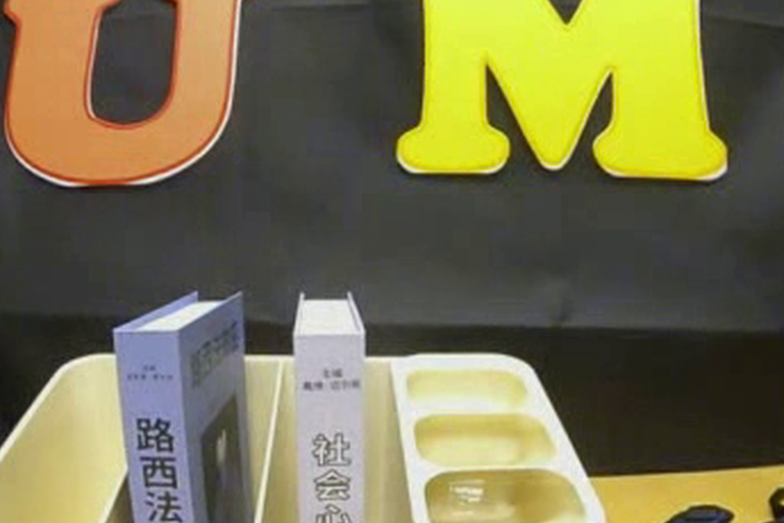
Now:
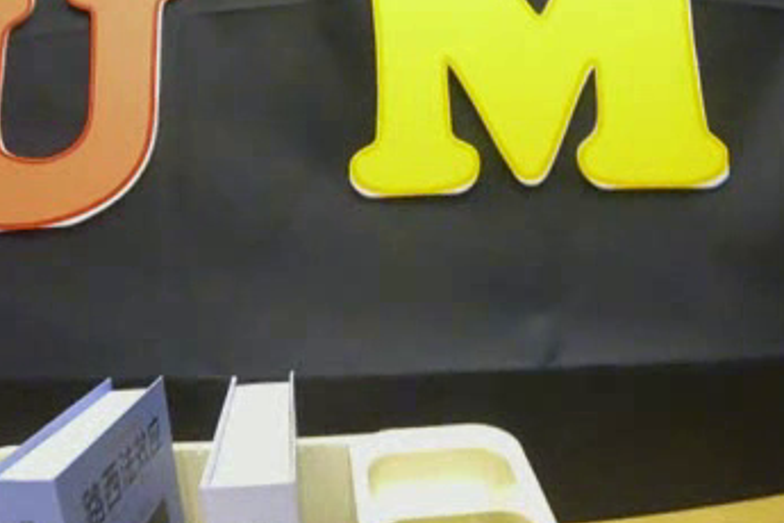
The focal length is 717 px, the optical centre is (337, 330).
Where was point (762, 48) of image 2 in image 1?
[763, 61]
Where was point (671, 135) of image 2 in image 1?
[677, 133]
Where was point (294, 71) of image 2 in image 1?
[353, 62]
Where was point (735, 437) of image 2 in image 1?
[725, 404]
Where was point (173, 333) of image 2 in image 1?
[234, 280]
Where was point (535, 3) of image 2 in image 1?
[563, 14]
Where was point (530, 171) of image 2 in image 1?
[553, 158]
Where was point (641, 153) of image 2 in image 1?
[650, 147]
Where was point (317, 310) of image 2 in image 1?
[362, 267]
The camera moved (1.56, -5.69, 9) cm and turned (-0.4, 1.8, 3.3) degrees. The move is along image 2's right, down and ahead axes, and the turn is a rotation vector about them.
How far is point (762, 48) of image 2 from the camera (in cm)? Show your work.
Same point in image 1: (763, 61)
Lens distortion: too large to triangulate
Estimated depth ≈ 55.0 cm
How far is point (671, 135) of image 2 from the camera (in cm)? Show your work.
Same point in image 1: (677, 133)
Lens distortion: too large to triangulate
Estimated depth ≈ 57.6 cm
